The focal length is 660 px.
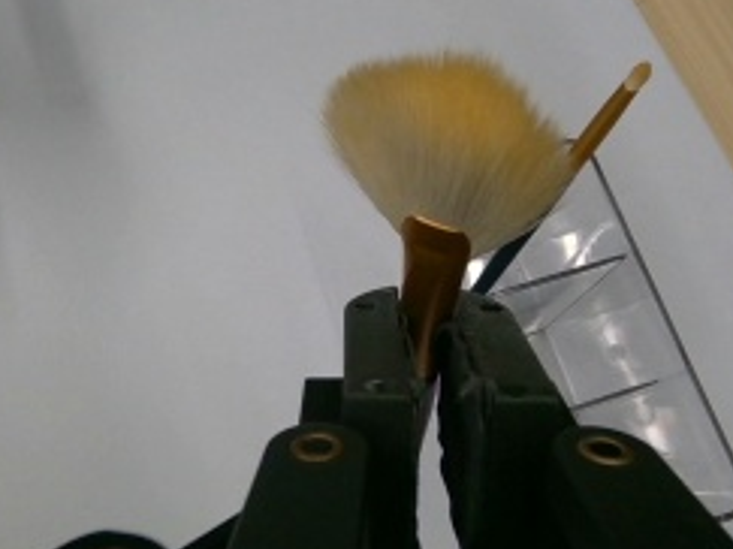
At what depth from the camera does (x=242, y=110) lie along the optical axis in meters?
0.34

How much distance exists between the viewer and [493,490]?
75 mm

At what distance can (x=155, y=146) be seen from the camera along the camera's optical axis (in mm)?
331

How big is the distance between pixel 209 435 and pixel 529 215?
222 mm

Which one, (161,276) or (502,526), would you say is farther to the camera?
(161,276)

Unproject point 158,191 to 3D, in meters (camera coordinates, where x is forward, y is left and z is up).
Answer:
(0.323, 0.103, 0.041)

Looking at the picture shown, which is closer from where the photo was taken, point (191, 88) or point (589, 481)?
point (589, 481)

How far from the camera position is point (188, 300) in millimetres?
306

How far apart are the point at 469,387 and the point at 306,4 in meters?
0.33

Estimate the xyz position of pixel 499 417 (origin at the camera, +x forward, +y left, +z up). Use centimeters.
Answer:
(7.5, -1.5, -1.6)

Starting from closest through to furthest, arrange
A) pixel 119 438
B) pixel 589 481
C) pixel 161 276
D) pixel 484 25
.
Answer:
pixel 589 481
pixel 119 438
pixel 161 276
pixel 484 25

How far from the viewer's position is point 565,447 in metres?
0.07

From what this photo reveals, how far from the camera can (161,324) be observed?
0.989ft

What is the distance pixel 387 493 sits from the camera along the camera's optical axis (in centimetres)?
7.6

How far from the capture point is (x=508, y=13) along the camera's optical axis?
0.37 metres

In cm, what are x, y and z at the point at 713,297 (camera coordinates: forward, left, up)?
(32.2, -16.9, -1.1)

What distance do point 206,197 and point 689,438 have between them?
9.19 inches

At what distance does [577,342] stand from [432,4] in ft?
0.68

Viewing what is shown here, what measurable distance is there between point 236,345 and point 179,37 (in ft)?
0.57

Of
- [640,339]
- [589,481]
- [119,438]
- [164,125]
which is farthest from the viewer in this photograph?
[164,125]

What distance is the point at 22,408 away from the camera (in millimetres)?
287

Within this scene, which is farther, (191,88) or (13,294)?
(191,88)
